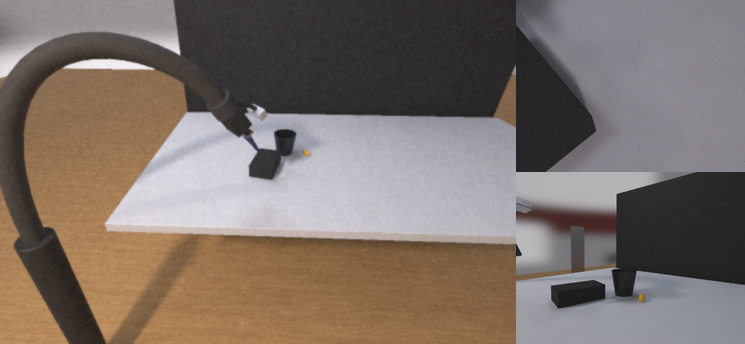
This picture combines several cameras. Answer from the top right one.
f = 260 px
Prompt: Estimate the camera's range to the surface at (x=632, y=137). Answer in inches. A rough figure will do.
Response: 10 in

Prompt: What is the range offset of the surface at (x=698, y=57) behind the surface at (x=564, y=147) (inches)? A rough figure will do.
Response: 3 in

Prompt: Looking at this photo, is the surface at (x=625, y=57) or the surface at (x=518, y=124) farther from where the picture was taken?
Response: the surface at (x=625, y=57)

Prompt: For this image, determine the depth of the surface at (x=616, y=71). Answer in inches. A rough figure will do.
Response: 11 in

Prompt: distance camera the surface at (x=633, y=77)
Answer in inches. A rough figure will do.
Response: 11 in

